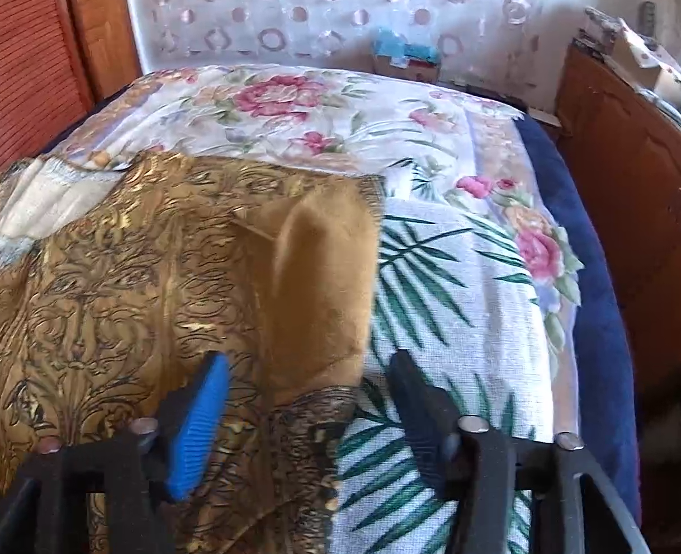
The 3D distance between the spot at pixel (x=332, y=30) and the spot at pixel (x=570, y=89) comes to 1218 mm.
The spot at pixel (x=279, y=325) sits 119 mm from the camera.
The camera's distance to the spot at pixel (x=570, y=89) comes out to 1243 mm.
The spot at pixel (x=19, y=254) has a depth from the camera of 135 mm.
